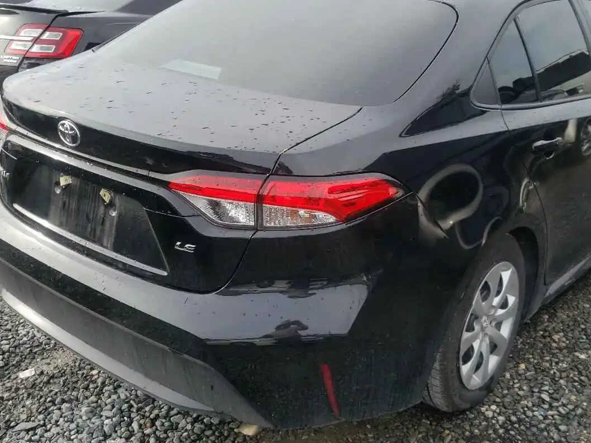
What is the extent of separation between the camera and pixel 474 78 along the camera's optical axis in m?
2.28

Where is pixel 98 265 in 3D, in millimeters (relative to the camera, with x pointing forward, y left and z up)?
(2164, 595, -133)

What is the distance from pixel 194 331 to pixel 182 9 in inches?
64.3

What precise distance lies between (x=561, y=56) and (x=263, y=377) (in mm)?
1845

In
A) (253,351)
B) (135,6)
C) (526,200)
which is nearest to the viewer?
(253,351)

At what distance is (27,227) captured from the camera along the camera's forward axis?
96.1 inches

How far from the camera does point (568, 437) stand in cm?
248

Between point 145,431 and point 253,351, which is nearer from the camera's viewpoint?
point 253,351

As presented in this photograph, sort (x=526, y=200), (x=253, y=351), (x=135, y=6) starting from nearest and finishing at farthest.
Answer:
(x=253, y=351)
(x=526, y=200)
(x=135, y=6)

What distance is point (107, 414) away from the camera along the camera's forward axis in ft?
8.71

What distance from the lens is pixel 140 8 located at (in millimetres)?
4739

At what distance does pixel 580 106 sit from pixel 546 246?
0.60 meters

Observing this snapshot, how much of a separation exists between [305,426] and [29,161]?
1.26 metres

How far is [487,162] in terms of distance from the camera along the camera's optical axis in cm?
223

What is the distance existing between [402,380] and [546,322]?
145 centimetres

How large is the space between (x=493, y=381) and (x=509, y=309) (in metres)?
0.29

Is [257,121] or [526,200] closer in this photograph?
[257,121]

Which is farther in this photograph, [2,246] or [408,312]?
[2,246]

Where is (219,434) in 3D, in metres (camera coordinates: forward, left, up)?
(2.54, 0.27, -0.76)

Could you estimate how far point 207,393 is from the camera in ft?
6.56

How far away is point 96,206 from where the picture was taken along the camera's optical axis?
2.14m

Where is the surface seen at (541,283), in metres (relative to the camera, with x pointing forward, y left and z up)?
(2.80, -1.01, -0.26)

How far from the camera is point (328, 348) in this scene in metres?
1.91
